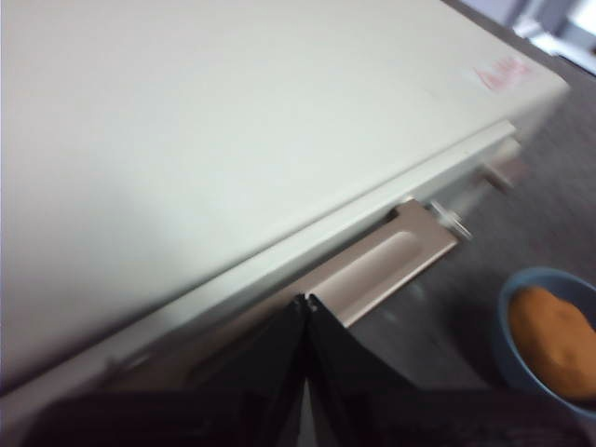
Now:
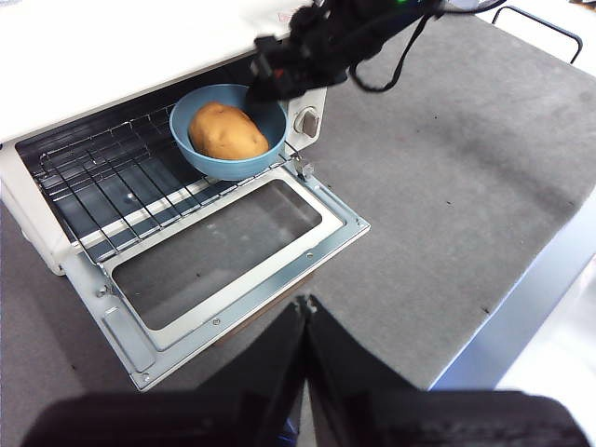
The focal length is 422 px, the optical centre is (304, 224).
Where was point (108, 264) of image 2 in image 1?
out of view
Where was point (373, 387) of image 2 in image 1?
on the gripper
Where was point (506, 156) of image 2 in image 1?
out of view
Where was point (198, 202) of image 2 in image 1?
hidden
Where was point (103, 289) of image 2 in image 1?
out of view
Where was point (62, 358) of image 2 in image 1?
out of view
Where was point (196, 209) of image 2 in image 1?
hidden
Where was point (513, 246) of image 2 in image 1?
out of view
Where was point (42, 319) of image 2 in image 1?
out of view
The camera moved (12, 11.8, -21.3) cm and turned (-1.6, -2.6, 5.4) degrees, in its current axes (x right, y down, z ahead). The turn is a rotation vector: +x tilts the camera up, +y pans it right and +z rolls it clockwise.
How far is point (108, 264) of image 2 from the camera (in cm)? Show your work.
In image 1: out of view, so can't triangulate
Estimated depth ≈ 42.8 cm
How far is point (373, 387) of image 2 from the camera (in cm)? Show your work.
In image 1: it moves with the camera, so can't triangulate
Estimated depth ≈ 7.8 cm
